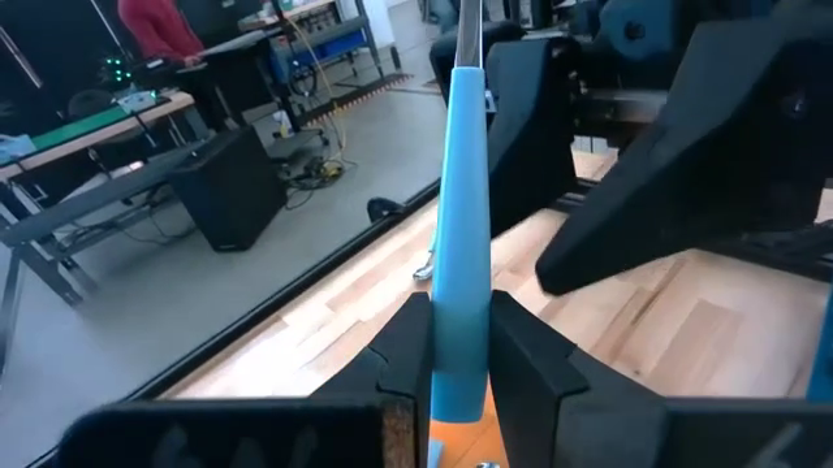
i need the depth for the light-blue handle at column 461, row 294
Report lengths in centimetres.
9.9

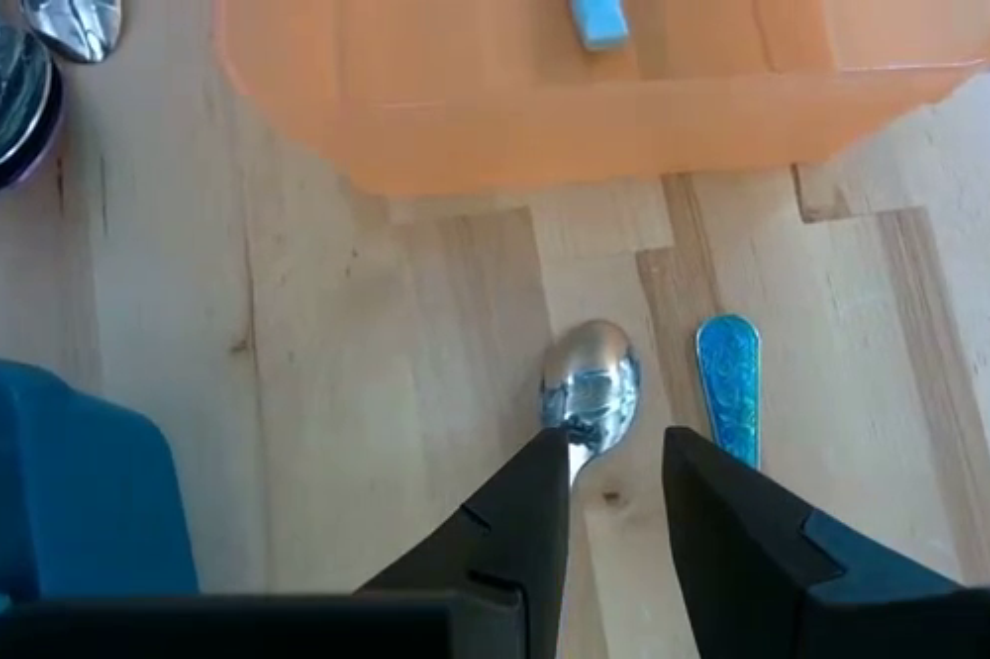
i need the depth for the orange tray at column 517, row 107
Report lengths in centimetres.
14.2

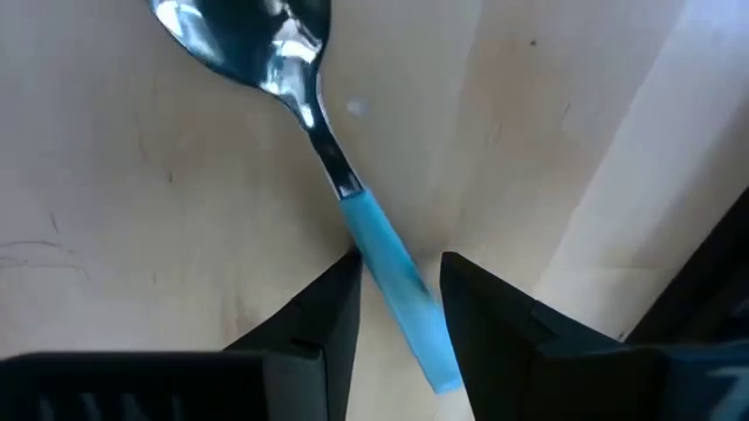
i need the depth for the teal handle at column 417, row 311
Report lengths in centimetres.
10.9

